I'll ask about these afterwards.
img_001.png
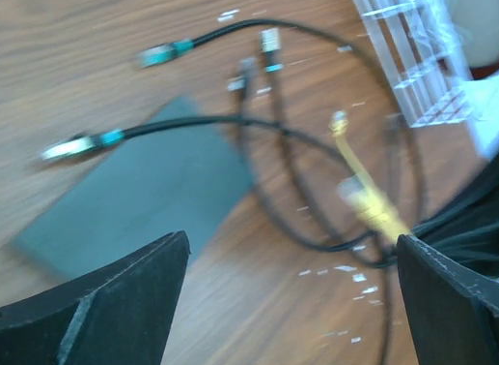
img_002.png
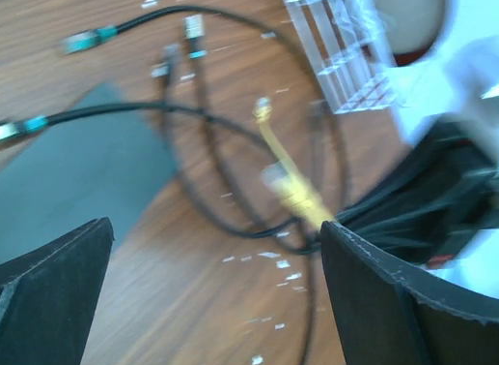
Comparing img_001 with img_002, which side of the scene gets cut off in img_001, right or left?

right

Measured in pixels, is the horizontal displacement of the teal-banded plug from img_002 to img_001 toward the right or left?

right

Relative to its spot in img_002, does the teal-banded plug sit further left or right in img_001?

right

